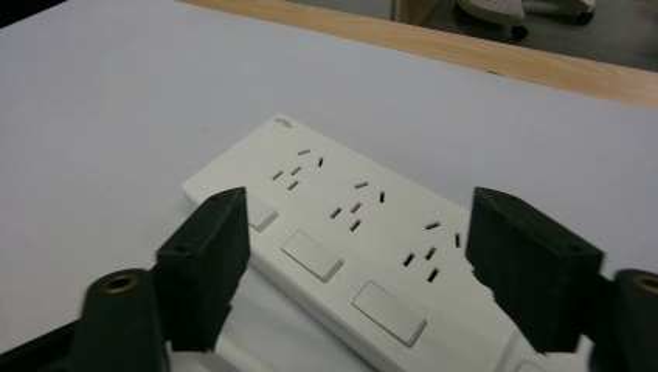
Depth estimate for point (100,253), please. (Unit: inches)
7.8 in.
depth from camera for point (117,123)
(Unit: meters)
Approximately 0.280 m.
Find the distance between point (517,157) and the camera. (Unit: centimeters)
Somewhere near 22.6 cm.
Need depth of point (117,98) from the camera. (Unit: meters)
Somewhere near 0.303 m.
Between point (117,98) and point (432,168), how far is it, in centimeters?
About 28.0 cm apart.
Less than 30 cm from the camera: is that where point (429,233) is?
Yes
